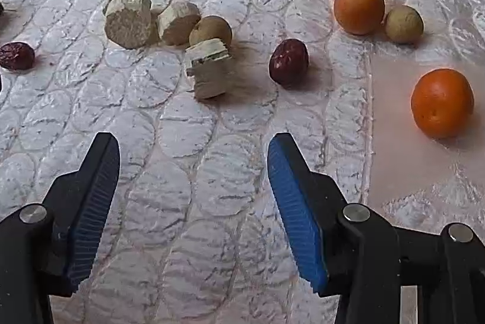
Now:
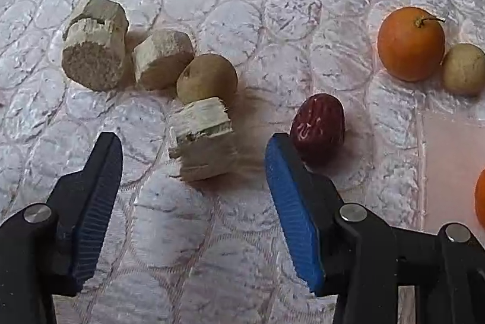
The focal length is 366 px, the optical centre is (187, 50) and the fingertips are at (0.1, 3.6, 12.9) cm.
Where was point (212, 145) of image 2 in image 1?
[216, 67]
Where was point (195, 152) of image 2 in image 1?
[204, 72]
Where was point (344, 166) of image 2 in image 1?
[309, 88]
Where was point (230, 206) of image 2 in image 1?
[229, 114]
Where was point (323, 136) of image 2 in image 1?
[291, 63]
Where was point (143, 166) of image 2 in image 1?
[166, 93]
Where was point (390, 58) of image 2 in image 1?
[342, 17]
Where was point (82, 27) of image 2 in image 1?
[120, 0]
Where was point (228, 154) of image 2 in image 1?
[227, 74]
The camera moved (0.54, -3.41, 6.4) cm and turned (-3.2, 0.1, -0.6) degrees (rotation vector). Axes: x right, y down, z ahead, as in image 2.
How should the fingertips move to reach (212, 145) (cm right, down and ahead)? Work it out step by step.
In image 1: (216, 67)
Lens distortion: small
Corrected for the turn = (216, 67) rotated by (3.2, -0.1, 0.6) degrees = (215, 47)
Disparity in y = 47 - 145 = -98 px
Pixels from centre = 47 - 50 = -3 px
Depth = (focal length · move down - pixels from centre · move ahead) / disparity = (366 · (-3.41) - (-3) · 6.4) / (-98) = (-1248.06 - (-19.2)) / (-98) = -1228.86 / (-98) = 12.5 cm
Right of the camera = (x - centre x) · depth / focal length = (212 - 187) · 12.5 / 366 = 0.9 cm
Down from the camera = (y - centre y) · depth / focal length = (145 - 50) · 12.5 / 366 = 3.2 cm
From the fingertips = (right, down, depth) - fingertips = (0.9, 3.2, 12.5) - (0.1, 3.6, 12.9) = (0.8, -0.4, -0.4) cm
Is that point where the fingertips would close? yes
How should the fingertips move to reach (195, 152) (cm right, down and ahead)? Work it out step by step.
In image 1: (204, 72)
Lens distortion: small
Corrected for the turn = (204, 72) rotated by (3.2, -0.1, 0.6) degrees = (203, 52)
Disparity in y = 52 - 152 = -100 px
Pixels from centre = 52 - 50 = 2 px
Depth = (focal length · move down - pixels from centre · move ahead) / disparity = (366 · (-3.41) - 2 · 6.4) / (-100) = (-1248.06 - 12.8) / (-100) = -1260.86 / (-100) = 12.6 cm
Right of the camera = (x - centre x) · depth / focal length = (195 - 187) · 12.6 / 366 = 0.3 cm
Down from the camera = (y - centre y) · depth / focal length = (152 - 50) · 12.6 / 366 = 3.5 cm
From the fingertips = (right, down, depth) - fingertips = (0.3, 3.5, 12.6) - (0.1, 3.6, 12.9) = (0.2, -0.1, -0.3) cm
Is that point where the fingertips would close? yes
